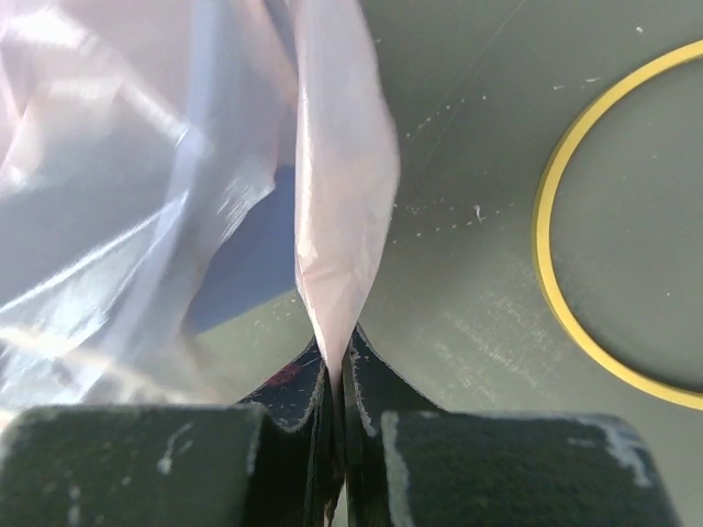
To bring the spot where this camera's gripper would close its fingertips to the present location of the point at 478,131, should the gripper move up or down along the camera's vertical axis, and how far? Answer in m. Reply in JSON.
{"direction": "up", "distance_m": 0.125}

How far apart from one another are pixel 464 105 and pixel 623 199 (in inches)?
5.33

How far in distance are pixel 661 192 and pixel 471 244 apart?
0.443 feet

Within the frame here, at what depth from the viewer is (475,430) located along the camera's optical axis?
33mm

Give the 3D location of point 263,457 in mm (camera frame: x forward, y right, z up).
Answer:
(35, -7, -16)

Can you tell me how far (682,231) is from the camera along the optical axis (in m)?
0.30

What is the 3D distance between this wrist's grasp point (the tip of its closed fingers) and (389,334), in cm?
22.4

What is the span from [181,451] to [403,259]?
0.33 metres

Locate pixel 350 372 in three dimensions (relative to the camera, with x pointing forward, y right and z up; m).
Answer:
(0.096, 0.000, -0.024)

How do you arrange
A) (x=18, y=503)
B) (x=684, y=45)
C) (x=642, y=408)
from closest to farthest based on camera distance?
(x=18, y=503) < (x=684, y=45) < (x=642, y=408)

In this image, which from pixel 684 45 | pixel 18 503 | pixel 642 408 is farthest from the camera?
pixel 642 408

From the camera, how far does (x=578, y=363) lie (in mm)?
326

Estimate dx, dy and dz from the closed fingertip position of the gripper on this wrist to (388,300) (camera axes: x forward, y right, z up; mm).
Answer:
(215, 35, -8)

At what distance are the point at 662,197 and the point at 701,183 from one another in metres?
0.02

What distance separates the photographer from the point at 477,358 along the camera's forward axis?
348 mm

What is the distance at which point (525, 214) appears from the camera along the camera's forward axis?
0.33 metres

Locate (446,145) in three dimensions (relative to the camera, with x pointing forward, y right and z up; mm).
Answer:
(339, 75, 96)

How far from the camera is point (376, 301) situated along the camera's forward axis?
1.205 feet

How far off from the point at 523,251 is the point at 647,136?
115mm

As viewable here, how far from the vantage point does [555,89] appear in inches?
12.37

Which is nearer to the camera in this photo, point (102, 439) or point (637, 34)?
point (102, 439)

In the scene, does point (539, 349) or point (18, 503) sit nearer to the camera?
point (18, 503)

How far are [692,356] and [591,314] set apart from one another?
0.07 meters

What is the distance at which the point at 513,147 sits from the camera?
32.6 cm

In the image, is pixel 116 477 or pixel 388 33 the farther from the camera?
pixel 388 33

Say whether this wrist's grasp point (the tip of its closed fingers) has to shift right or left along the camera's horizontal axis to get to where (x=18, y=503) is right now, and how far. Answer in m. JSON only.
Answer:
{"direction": "left", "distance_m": 0.019}

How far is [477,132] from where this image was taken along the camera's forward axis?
1.090ft
